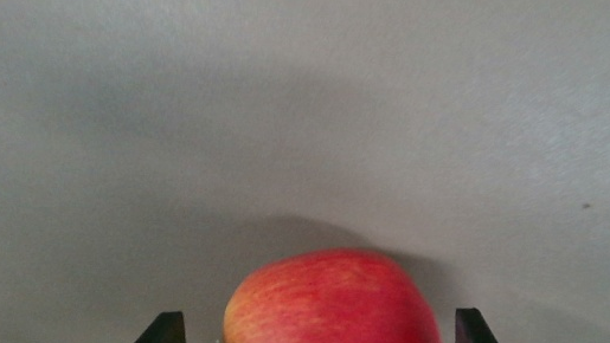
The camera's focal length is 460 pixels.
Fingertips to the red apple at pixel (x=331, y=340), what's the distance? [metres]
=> 0.032 metres
